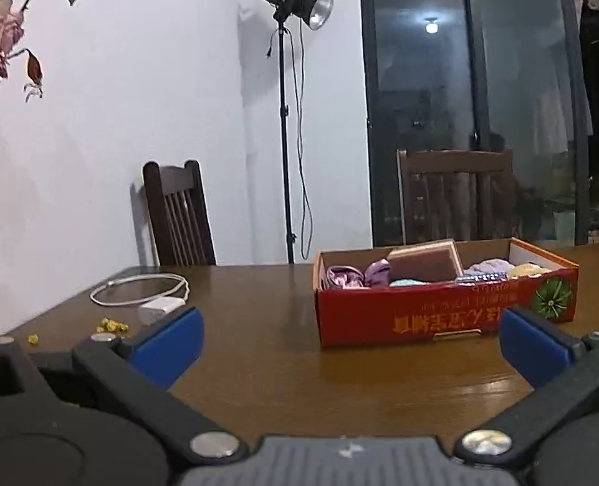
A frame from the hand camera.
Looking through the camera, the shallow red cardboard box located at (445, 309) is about 52.0 cm away.
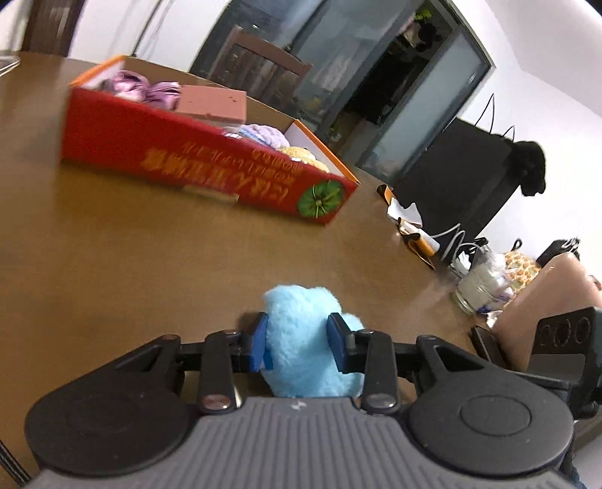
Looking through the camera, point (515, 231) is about 209.1 cm away.
